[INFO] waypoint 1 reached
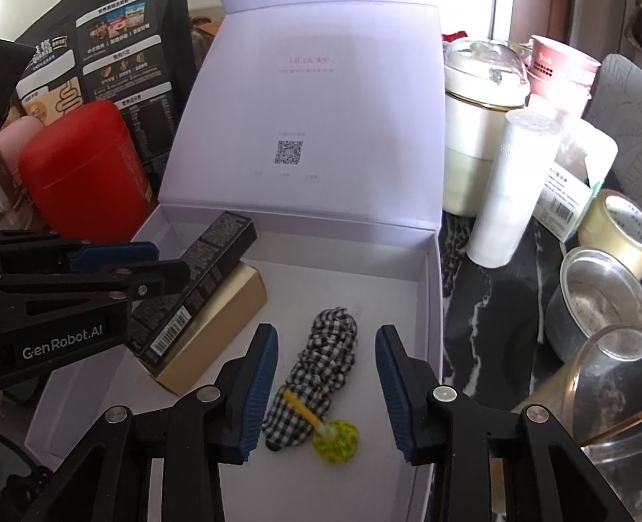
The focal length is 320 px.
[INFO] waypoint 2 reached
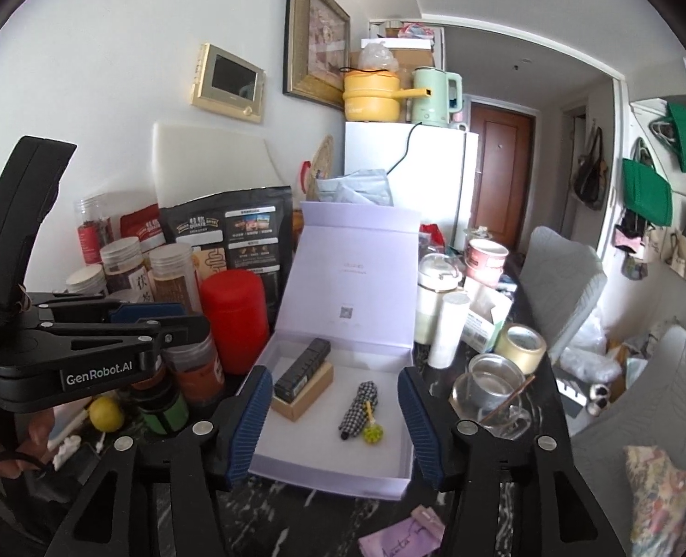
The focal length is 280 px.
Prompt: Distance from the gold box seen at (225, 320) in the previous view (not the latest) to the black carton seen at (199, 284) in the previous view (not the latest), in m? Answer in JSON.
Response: {"value_m": 0.032}

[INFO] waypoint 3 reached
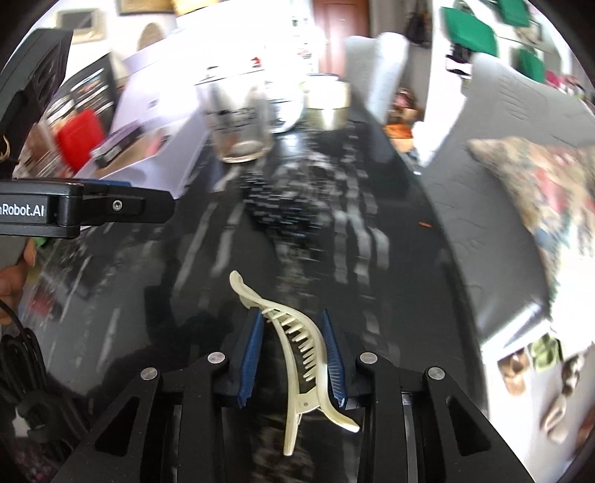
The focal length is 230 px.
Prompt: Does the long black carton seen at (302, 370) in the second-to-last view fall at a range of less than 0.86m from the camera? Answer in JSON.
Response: {"value": true}

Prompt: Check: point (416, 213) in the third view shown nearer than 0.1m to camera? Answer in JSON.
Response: {"value": false}

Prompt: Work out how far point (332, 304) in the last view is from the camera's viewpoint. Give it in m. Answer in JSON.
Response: {"value_m": 0.138}

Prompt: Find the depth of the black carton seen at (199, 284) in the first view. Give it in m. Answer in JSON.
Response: {"value_m": 0.183}

